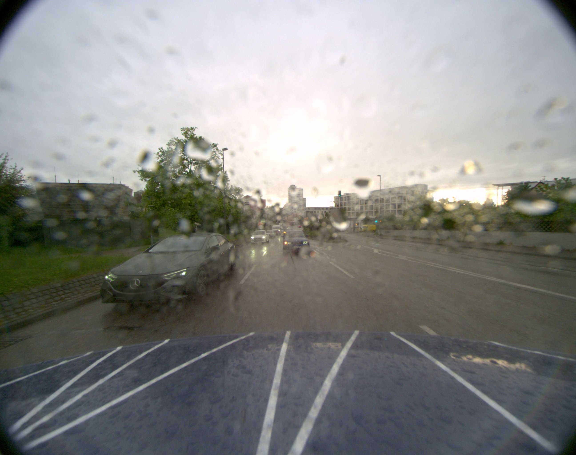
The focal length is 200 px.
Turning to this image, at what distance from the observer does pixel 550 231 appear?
11480 mm

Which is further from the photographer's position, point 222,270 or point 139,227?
point 139,227

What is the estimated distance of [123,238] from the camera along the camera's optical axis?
1085 inches

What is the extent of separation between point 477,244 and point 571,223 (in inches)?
207

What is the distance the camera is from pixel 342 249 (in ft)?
49.5

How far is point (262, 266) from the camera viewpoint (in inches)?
351

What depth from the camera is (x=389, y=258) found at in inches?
406

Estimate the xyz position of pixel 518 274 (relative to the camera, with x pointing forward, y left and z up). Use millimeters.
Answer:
(6820, -7721, -1508)

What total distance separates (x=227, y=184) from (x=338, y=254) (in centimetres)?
2002

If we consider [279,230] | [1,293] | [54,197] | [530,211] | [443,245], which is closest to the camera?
[1,293]

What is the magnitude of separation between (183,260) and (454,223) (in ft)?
76.8

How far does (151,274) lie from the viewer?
4.12 m

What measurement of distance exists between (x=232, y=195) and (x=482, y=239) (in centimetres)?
2589

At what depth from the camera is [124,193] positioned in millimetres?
23579

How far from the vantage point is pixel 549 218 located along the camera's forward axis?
41.6ft

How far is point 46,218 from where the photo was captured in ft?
68.4

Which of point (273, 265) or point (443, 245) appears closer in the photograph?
point (273, 265)

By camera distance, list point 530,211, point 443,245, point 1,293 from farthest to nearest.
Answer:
point 443,245
point 530,211
point 1,293

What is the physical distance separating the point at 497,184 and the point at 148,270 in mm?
95599

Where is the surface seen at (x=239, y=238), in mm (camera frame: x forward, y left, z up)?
(24338, 5936, -1086)

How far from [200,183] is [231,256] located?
2046cm

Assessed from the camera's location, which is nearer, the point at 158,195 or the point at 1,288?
the point at 1,288

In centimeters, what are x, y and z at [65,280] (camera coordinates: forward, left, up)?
(516, 569, -130)
